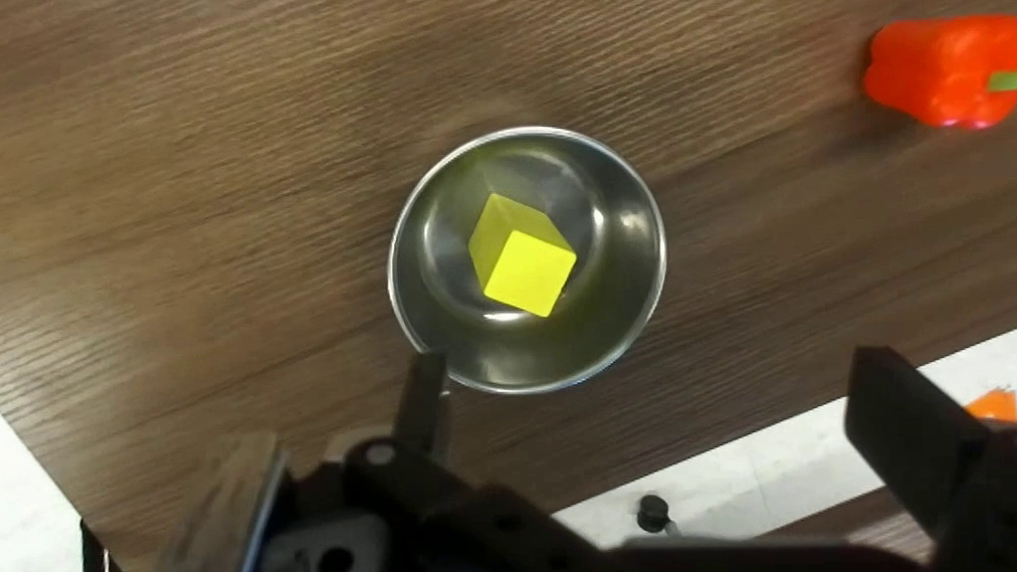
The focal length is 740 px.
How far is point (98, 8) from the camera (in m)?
0.297
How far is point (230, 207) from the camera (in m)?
0.336
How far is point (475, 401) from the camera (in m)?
0.398
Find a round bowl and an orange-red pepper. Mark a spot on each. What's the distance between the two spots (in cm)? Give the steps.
Round bowl: pixel (517, 351), depth ≈ 36.9 cm
Orange-red pepper: pixel (950, 72), depth ≈ 29.7 cm
Gap in the image plane ≈ 21.0 cm
Depth gap = 36.9 - 29.7 = 7.2 cm
Distance = √(gap in the image plane² + depth gap²) = √(21.0² + 7.2²) = 22.2 cm
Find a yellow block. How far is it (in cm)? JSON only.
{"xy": [522, 253], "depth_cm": 29.5}
